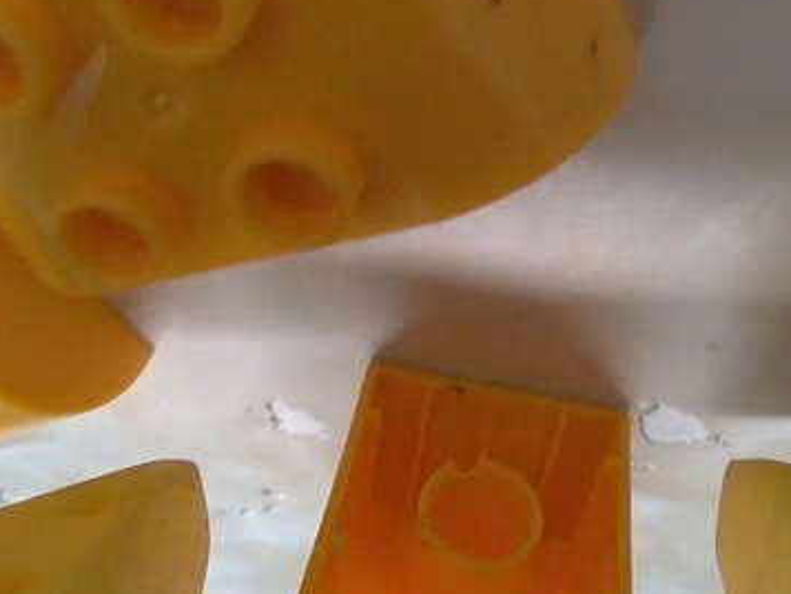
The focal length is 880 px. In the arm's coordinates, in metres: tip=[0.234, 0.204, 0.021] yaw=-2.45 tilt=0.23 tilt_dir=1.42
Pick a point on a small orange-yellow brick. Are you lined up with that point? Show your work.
Small orange-yellow brick: at (468, 564)
Where the gripper would land: (462, 502)
Offset right in the image ≈ 0.002 m
Offset up in the image ≈ -0.001 m
Image right, in the arm's axes = (cos(yaw), sin(yaw)) = (cos(-2.45), sin(-2.45)) = (-0.770, -0.638)
Image up, in the arm's axes = (-sin(yaw), cos(yaw)) = (0.638, -0.770)
Move = offset right * image right + offset up * image up = 0.002 * (-0.770, -0.638) + (-0.001) * (0.638, -0.770) = (-0.002, -0.001) m
Target = tip + move = (0.234, 0.204) + (-0.002, -0.001) = (0.232, 0.203) m
Length of the move = sqrt((-0.002)^2 + (-0.001)^2) = 0.002 m
Lined up (within 0.02 m)? 0.002 < 0.02, so yes
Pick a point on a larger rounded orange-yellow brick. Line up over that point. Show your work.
Larger rounded orange-yellow brick: at (258, 54)
Where the gripper would land: (462, 502)
Offset right in the image ≈ -0.012 m
Offset up in the image ≈ 0.056 m
Image right, in the arm's axes = (cos(yaw), sin(yaw)) = (cos(-2.45), sin(-2.45)) = (-0.770, -0.638)
Image up, in the arm's axes = (-sin(yaw), cos(yaw)) = (0.638, -0.770)
Move = offset right * image right + offset up * image up = -0.012 * (-0.770, -0.638) + 0.056 * (0.638, -0.770) = (0.045, -0.035) m
Target = tip + move = (0.234, 0.204) + (0.045, -0.035) = (0.279, 0.169) m
Length of the move = sqrt(0.045^2 + (-0.035)^2) = 0.057 m
Lined up to begin with (within 0.02 m)? 0.057 >= 0.02, so no
